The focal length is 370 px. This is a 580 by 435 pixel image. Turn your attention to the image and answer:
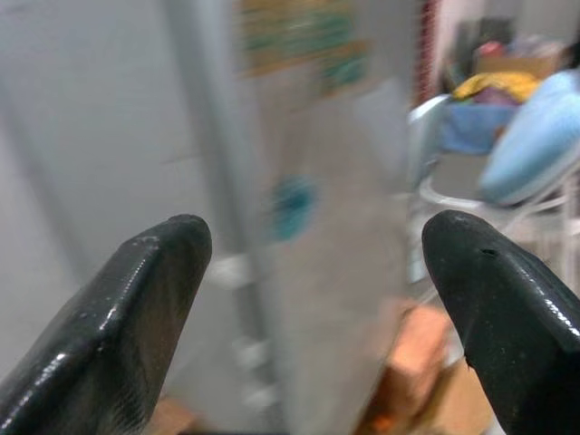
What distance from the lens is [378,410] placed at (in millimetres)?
870

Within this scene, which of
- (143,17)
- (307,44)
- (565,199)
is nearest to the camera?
(143,17)

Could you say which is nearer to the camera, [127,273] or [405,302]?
[127,273]

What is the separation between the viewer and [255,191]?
30.9 centimetres

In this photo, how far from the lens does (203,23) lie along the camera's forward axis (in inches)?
9.66

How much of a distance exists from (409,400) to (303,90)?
29.53 inches

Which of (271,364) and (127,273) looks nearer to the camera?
(127,273)

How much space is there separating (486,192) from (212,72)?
0.821m

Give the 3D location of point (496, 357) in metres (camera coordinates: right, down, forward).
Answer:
(0.039, 0.027, 0.071)

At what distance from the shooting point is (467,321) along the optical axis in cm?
7.9

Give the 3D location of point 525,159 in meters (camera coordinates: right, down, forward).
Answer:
(0.514, -0.125, 0.815)

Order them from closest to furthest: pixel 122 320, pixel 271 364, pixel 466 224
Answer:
pixel 122 320
pixel 466 224
pixel 271 364

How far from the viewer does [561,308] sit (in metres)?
0.059

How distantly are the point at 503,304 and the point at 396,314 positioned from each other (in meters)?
0.800

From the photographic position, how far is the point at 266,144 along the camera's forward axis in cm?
31.1

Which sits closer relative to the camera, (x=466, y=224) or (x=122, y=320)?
(x=122, y=320)

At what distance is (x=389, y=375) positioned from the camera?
0.819 meters

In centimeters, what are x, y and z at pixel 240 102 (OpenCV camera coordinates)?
(-4.0, -8.5, 27.9)

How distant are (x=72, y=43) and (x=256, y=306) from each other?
0.299m

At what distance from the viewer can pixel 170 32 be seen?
258 mm

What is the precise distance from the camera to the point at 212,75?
26.0 cm

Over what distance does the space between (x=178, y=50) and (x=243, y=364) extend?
34.6 cm

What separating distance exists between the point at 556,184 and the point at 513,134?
0.219m
